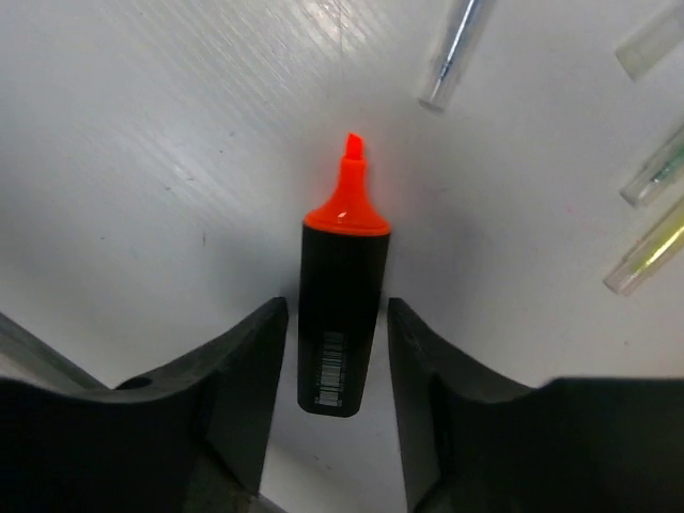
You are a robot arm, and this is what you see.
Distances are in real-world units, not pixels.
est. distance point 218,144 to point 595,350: 152 millimetres.
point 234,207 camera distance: 137 millimetres.
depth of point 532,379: 161 millimetres.
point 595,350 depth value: 156 millimetres.
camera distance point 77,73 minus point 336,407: -26 millimetres.
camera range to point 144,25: 118 millimetres.
